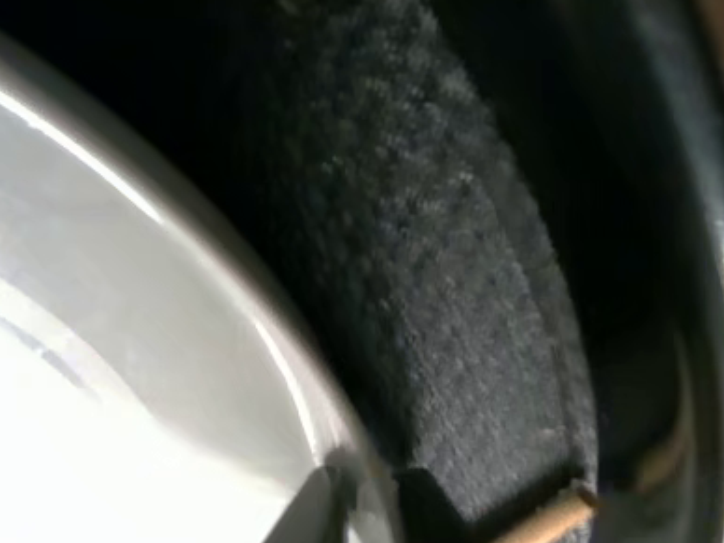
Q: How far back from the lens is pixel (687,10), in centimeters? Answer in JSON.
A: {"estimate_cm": 6.0}
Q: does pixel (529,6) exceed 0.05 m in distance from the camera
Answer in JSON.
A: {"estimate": true}
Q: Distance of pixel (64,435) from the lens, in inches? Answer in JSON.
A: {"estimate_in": 3.9}
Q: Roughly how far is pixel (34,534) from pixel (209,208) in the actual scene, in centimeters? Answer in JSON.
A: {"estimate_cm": 8.0}
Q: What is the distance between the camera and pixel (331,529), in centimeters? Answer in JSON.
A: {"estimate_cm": 7.4}
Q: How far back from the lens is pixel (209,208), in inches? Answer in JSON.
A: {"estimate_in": 3.0}
